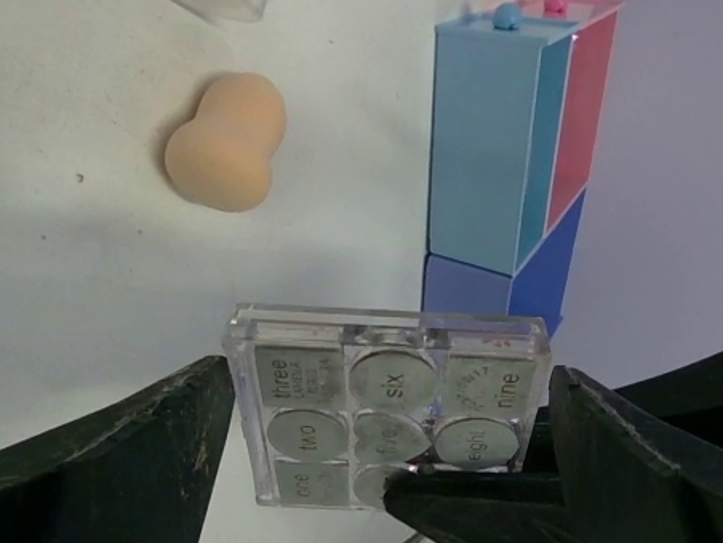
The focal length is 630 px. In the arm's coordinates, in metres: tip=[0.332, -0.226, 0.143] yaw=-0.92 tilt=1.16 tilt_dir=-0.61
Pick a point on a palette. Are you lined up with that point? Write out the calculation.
Palette: pixel (357, 398)
Where the gripper would land, going straight down: (22, 261)
Error right in the image ≈ -0.009 m (measured in the arm's xy plane; from this camera angle, the point appears right of the landing spot)
Error up in the image ≈ 0.000 m
Image right, in the arm's axes = (cos(yaw), sin(yaw)) = (cos(-0.92), sin(-0.92)) = (0.606, -0.796)
Image up, in the arm's axes = (-sin(yaw), cos(yaw)) = (0.796, 0.606)
Move = error right * image right + error up * image up = -0.009 * (0.606, -0.796) + 0.000 * (0.796, 0.606) = (-0.005, 0.007) m
Target = tip + move = (0.332, -0.226) + (-0.005, 0.007) = (0.327, -0.219) m
Length of the move = sqrt((-0.005)^2 + 0.007^2) = 0.009 m
Lined up (within 0.02 m)? 0.009 < 0.02, so yes
